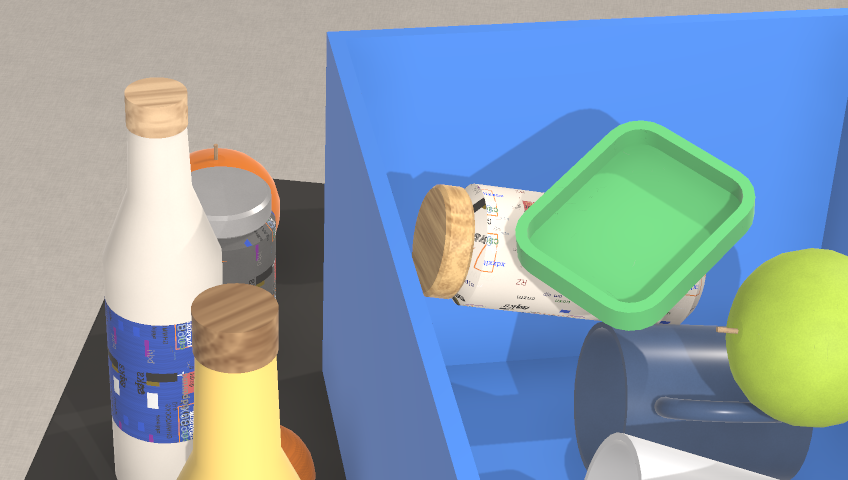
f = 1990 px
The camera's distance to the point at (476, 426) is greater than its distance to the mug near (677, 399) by sixteen centimetres.
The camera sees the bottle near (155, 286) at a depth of ninety-eight centimetres.
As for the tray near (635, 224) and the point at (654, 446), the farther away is the tray near (635, 224).
